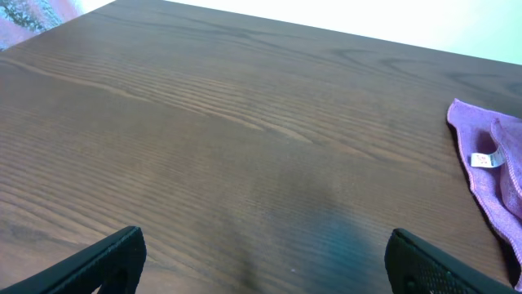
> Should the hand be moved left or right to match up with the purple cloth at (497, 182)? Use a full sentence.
With respect to the fingers, the purple cloth at (497, 182) is located on the right.
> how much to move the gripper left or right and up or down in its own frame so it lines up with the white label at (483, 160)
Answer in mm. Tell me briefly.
Move the gripper 249 millimetres right and 71 millimetres down.
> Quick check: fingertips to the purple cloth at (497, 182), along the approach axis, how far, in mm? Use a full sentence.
Measured along the approach axis, the fingertips are short of the purple cloth at (497, 182) by 170 millimetres.
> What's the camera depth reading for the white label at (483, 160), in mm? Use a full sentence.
The image puts the white label at (483, 160) at a depth of 296 millimetres.
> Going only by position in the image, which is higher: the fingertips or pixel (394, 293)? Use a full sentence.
In the image, the fingertips appear higher than pixel (394, 293).
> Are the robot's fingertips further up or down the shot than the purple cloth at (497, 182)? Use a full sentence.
The robot's fingertips are further down in the shot.
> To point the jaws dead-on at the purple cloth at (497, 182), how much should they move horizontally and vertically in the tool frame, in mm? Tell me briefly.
The gripper should go 256 millimetres right and 88 millimetres down.
